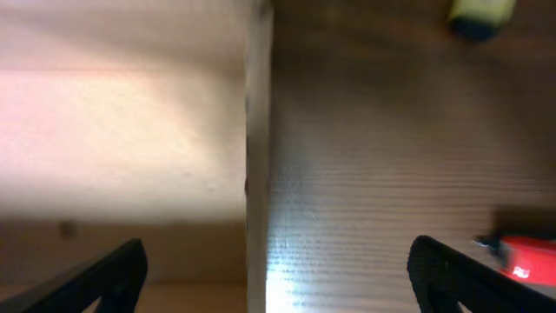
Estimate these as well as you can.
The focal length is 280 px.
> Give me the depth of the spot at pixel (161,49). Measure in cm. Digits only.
16.0
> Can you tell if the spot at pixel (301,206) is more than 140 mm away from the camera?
yes
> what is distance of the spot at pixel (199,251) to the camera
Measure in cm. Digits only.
17.8
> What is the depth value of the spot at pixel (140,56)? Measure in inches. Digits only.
6.3
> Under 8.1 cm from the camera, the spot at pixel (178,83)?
no
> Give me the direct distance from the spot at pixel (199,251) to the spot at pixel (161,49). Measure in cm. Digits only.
12.4
